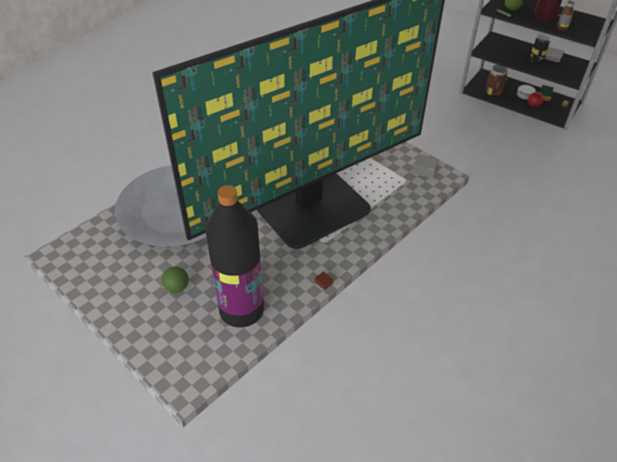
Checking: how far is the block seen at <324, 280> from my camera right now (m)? 1.21 m
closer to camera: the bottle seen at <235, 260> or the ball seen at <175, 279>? the bottle
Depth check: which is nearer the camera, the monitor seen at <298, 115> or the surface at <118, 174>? the monitor seen at <298, 115>
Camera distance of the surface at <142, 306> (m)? 1.18 m
